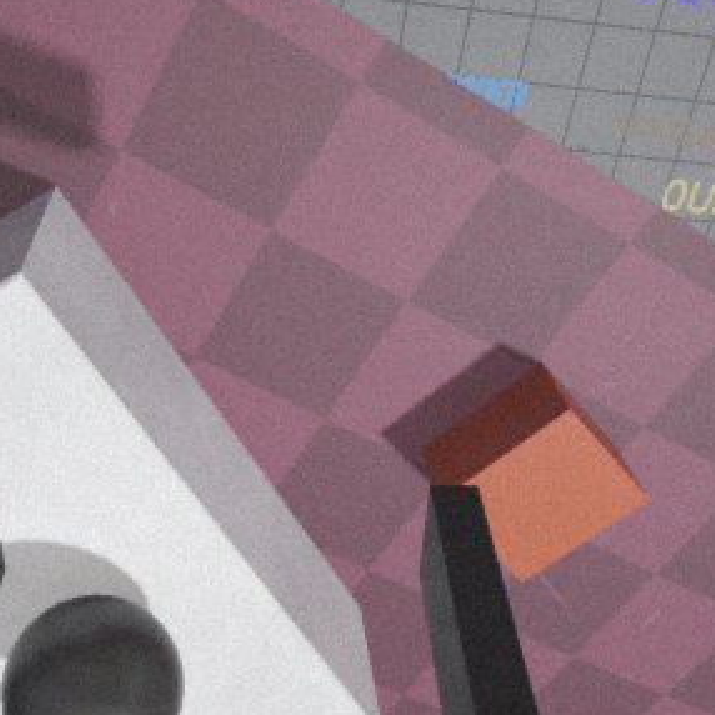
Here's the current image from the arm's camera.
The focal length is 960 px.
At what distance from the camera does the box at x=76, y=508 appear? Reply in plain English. The distance from the camera to the box at x=76, y=508 is 20.5cm.
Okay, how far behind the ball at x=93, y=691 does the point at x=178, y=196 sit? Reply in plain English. From the viewpoint, the point at x=178, y=196 is farther than the ball at x=93, y=691 by approximately 4.0cm.
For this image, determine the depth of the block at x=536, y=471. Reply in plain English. In camera coordinates, the block at x=536, y=471 has a depth of 25.0cm.
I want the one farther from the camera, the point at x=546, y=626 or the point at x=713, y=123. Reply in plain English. Between the point at x=713, y=123 and the point at x=546, y=626, the one that lies farther from the camera is the point at x=546, y=626.
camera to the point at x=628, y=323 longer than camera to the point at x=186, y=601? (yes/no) yes
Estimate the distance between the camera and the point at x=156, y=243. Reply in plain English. The point at x=156, y=243 appears at a camera distance of 23.1cm.
